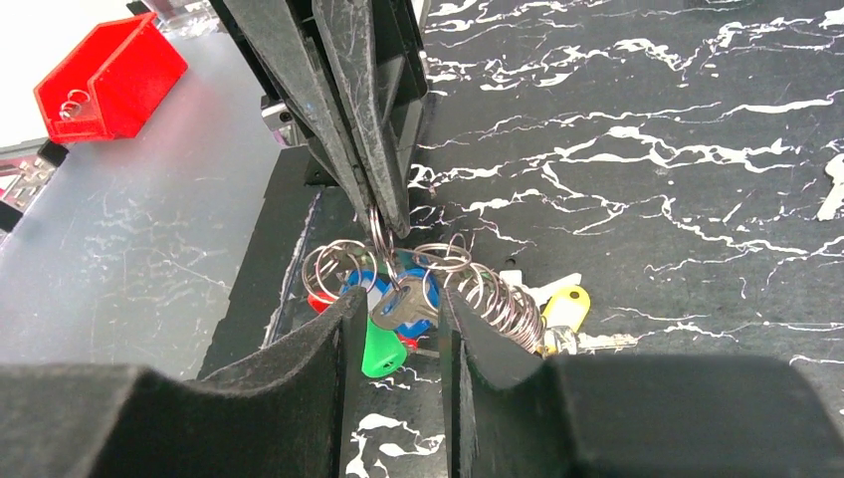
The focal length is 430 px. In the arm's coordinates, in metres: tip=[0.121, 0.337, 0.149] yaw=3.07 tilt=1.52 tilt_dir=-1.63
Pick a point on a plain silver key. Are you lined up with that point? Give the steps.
Plain silver key: at (402, 308)
Going straight down, the gripper lands at: (415, 318)
Gap right in the image ≈ -0.004 m
Gap up in the image ≈ 0.005 m
Image right, in the arm's axes = (cos(yaw), sin(yaw)) = (cos(3.07), sin(3.07)) = (-0.997, 0.072)
Image up, in the arm's axes = (-sin(yaw), cos(yaw)) = (-0.072, -0.997)
Move = gap right × image right + gap up × image up = -0.004 × (-0.997, 0.072) + 0.005 × (-0.072, -0.997) = (0.004, -0.005) m
New position = tip + move = (0.121, 0.337) + (0.004, -0.005) = (0.125, 0.332) m
Length of the move = √(0.004² + (-0.005)²) = 0.006 m
Lined up (within 0.02 m)? 0.006 < 0.02, so yes
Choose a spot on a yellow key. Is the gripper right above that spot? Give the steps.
Yellow key: at (569, 303)
Going straight down, the gripper lands at: (415, 318)
Gap right in the image ≈ 0.066 m
Gap up in the image ≈ 0.053 m
Image right, in the arm's axes = (cos(yaw), sin(yaw)) = (cos(3.07), sin(3.07)) = (-0.997, 0.072)
Image up, in the arm's axes = (-sin(yaw), cos(yaw)) = (-0.072, -0.997)
Move = gap right × image right + gap up × image up = 0.066 × (-0.997, 0.072) + 0.053 × (-0.072, -0.997) = (-0.070, -0.048) m
New position = tip + move = (0.121, 0.337) + (-0.070, -0.048) = (0.051, 0.289) m
Length of the move = √((-0.070)² + (-0.048)²) = 0.085 m
Lined up (within 0.02 m)? 0.085 ≥ 0.02, so no
